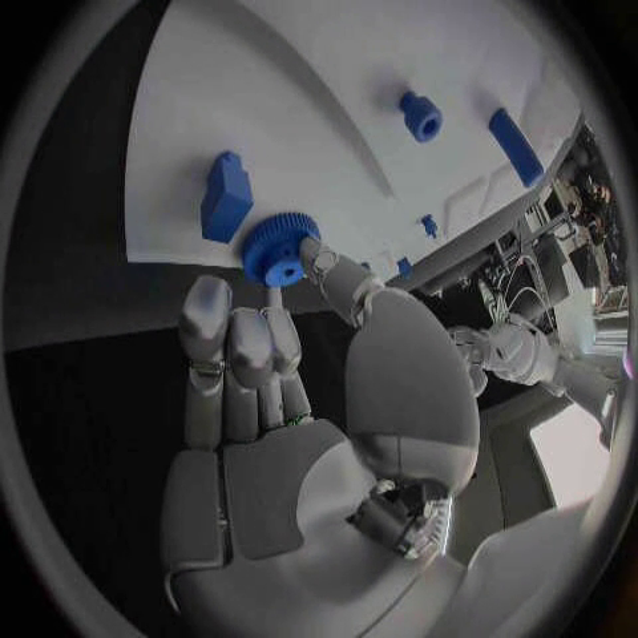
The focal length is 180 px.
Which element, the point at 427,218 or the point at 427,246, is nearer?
the point at 427,218

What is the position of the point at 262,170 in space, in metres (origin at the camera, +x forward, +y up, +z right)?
(0.076, 0.059, -0.026)

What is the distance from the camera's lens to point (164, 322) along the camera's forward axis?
17.3 centimetres

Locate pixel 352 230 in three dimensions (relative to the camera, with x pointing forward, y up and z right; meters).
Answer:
(0.152, 0.063, 0.035)

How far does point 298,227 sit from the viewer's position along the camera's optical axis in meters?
0.106

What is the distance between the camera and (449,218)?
166 millimetres

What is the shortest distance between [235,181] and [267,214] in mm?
48

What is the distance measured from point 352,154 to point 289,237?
0.183ft

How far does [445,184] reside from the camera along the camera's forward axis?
0.116 meters

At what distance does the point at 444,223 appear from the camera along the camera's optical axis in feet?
0.615

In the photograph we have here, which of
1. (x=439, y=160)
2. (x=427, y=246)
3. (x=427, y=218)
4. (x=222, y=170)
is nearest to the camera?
(x=222, y=170)

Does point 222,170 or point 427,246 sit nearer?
point 222,170

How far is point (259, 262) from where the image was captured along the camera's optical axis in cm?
12.0

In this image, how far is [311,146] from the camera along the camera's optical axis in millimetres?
72

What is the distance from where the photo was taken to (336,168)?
88mm

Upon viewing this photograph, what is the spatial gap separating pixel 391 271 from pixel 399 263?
0.043 m

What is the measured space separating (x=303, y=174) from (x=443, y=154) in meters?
0.097

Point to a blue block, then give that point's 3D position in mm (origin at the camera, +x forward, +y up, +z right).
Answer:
(226, 196), at (52, 33, -30)

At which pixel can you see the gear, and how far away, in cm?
(281,249), 11.2 cm
